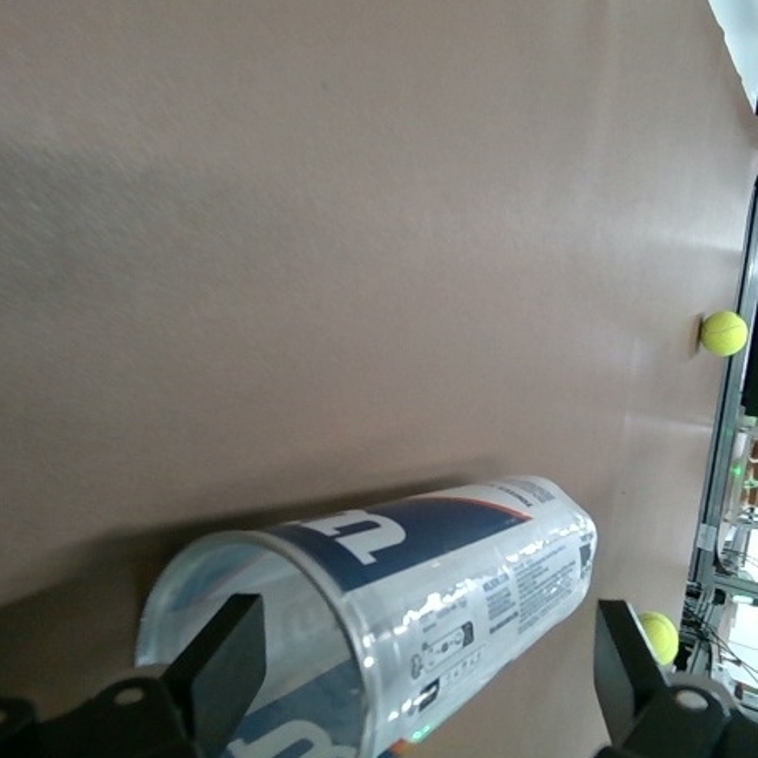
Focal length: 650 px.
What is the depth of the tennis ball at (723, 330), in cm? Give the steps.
Real span ≈ 6.4 cm
Edges: (723, 312), (723, 355)
Apparent span = 355 - 312 = 43 px
Distance = focal length * real span / apparent span = 650 * 6.4 / 43 = 96.7 cm
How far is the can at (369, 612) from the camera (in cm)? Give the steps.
Real span ≈ 6.5 cm
Edges: (349, 511), (397, 755)
Apparent span = sqrt((397 - 349)^2 + (755 - 511)^2) = 249 px
Distance = focal length * real span / apparent span = 650 * 6.5 / 249 = 17.0 cm
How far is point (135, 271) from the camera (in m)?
0.150
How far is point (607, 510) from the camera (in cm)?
61.6
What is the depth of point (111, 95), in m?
0.138
